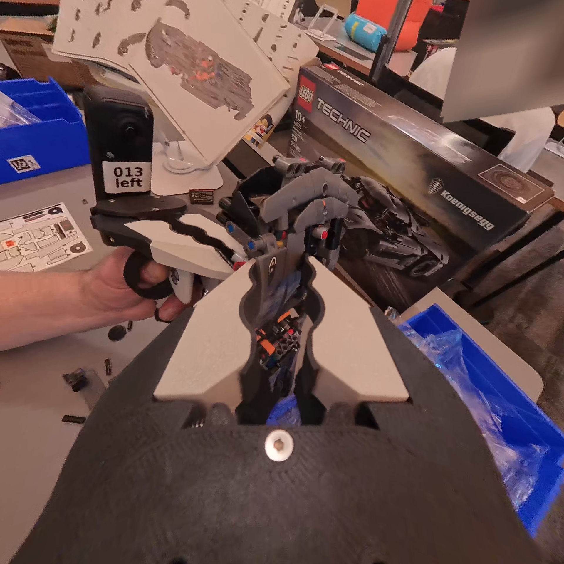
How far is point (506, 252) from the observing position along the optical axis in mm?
1492

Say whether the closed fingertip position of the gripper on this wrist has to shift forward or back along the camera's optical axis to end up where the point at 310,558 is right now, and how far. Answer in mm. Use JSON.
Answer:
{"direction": "back", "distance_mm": 116}

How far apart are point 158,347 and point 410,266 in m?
0.375

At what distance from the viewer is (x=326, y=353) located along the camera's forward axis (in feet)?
0.244

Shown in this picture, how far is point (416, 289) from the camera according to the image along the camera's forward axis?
372 millimetres

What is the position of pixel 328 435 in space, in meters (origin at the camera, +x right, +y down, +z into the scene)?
(0.010, 0.033, 0.051)

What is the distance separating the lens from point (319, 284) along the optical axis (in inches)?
4.20

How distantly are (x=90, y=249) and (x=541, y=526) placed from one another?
1.817 meters

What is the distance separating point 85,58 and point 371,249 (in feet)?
2.102

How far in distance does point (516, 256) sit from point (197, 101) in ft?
8.087

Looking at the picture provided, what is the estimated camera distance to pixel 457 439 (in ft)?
0.178

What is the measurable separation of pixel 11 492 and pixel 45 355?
0.153 meters

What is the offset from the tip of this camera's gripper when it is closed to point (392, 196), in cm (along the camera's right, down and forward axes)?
(15.7, -10.8, 18.6)

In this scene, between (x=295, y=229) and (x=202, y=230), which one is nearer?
(x=295, y=229)

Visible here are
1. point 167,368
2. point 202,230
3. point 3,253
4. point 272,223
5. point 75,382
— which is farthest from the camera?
point 3,253

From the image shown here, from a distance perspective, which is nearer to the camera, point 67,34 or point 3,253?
point 3,253

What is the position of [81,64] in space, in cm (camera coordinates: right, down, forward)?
(-67.3, -73.1, 79.6)

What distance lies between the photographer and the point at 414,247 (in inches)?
13.54

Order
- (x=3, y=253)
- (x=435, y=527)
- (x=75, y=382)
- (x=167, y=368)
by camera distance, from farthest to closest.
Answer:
(x=3, y=253) > (x=75, y=382) > (x=167, y=368) > (x=435, y=527)

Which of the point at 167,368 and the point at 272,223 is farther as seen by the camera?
the point at 272,223

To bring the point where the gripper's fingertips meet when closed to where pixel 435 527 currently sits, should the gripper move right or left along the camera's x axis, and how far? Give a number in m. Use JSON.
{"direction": "right", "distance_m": 0.025}

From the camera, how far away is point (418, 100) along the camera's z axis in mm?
701

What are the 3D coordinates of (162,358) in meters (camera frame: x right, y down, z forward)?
(-0.037, 0.023, 0.072)

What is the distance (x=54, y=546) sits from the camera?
0.039m

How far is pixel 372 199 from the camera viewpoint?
368 mm

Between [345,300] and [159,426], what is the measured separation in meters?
0.074

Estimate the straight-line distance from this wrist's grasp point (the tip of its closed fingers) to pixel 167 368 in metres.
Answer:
0.099
